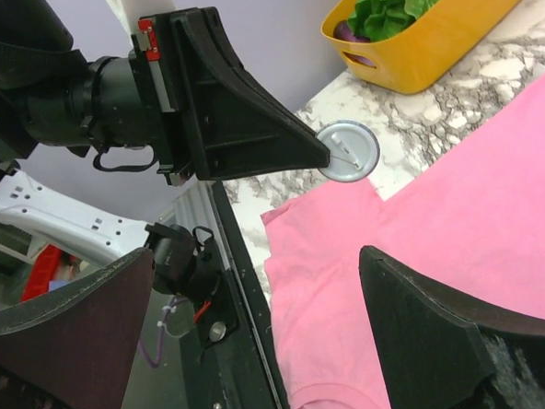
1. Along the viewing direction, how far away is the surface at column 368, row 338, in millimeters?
397
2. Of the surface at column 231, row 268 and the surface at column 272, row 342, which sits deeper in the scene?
surface at column 231, row 268
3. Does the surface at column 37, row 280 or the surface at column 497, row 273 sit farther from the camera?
surface at column 37, row 280
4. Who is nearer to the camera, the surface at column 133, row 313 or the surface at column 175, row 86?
surface at column 133, row 313
